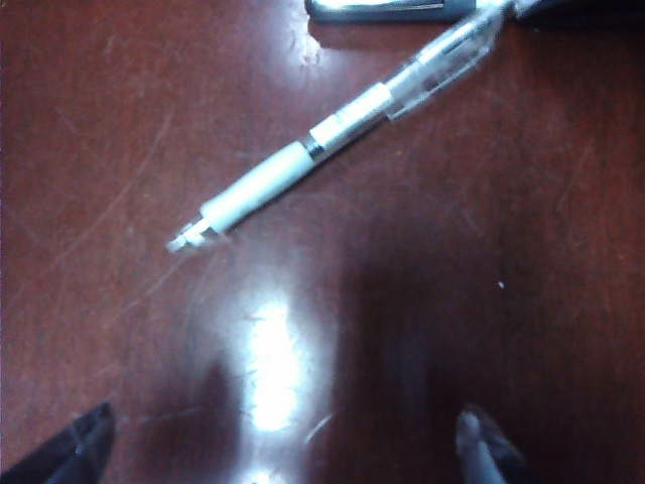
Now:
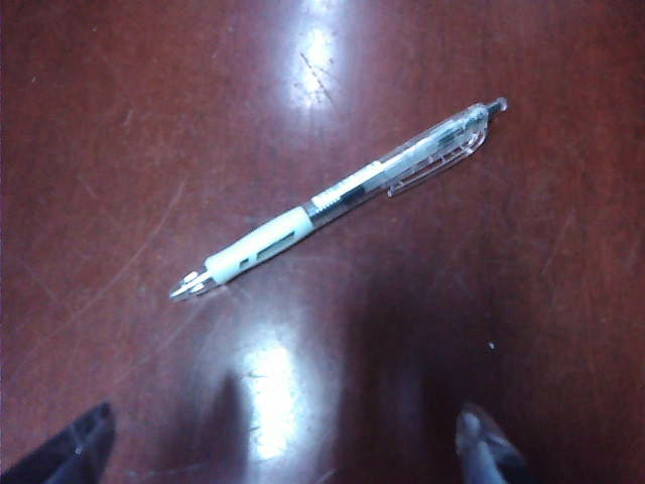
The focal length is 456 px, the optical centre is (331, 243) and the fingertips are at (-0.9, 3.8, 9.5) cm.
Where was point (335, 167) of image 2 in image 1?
[335, 95]
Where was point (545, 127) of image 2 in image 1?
[562, 49]
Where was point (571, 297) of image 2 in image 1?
[588, 234]
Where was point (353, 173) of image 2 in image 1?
[353, 100]
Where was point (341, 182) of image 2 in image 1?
[340, 110]
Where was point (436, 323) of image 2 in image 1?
[443, 262]
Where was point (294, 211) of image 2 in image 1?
[293, 146]
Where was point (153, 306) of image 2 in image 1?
[142, 247]
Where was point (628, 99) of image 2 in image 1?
out of view
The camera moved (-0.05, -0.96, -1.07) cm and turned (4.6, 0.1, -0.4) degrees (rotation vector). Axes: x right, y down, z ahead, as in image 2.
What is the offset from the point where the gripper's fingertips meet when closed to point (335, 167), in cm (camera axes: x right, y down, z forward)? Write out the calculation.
In image 1: (335, 95)
Lens distortion: small
With the camera's turn undone = (335, 95) rotated by (-4.6, -0.1, 0.4) degrees = (335, 135)
Disparity in y = 135 - 167 = -32 px
Pixels from centre = 135 - 243 = -108 px
Depth = (focal length × move down - pixels from centre × move ahead) / disparity = (456 × (-0.96) - (-108) × (-1.07)) / (-32) = (-437.76 - 115.56) / (-32) = -553.32 / (-32) = 17.3 cm
Right of the camera = (x - centre x) × depth / focal length = (335 - 331) × 17.3 / 456 = 0.2 cm
Down from the camera = (y - centre y) × depth / focal length = (167 - 243) × 17.3 / 456 = -2.9 cm
Offset = (right, down, depth) - fingertips = (0.2, -2.9, 17.3) - (-0.9, 3.8, 9.5) = (1.1, -6.7, 7.8) cm
Between the fingers? no
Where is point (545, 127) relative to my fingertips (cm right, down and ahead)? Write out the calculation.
In image 1: (562, 49)
Lens distortion: small
With the camera's turn undone = (562, 49) rotated by (-4.6, -0.1, 0.4) degrees = (555, 93)
Disparity in y = 93 - 127 = -34 px
Pixels from centre = 93 - 243 = -150 px
Depth = (focal length × move down - pixels from centre × move ahead) / disparity = (456 × (-0.96) - (-150) × (-1.07)) / (-34) = (-437.76 - 160.5) / (-34) = -598.26 / (-34) = 17.6 cm
Right of the camera = (x - centre x) × depth / focal length = (545 - 331) × 17.6 / 456 = 8.3 cm
Down from the camera = (y - centre y) × depth / focal length = (127 - 243) × 17.6 / 456 = -4.5 cm
Offset = (right, down, depth) - fingertips = (8.3, -4.5, 17.6) - (-0.9, 3.8, 9.5) = (9.2, -8.3, 8.1) cm
Between the fingers? no
